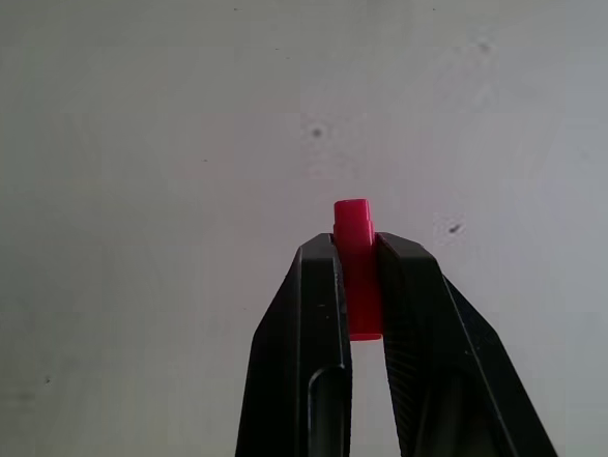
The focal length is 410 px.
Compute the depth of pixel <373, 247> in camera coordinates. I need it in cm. 9.3cm
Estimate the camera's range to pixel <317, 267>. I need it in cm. 7.5cm
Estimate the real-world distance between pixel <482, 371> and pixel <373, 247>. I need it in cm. 3.8cm
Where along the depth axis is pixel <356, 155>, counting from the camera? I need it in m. 0.185m
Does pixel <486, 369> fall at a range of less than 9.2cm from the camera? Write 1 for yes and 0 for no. 1
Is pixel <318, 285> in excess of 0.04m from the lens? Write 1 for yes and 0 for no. 1
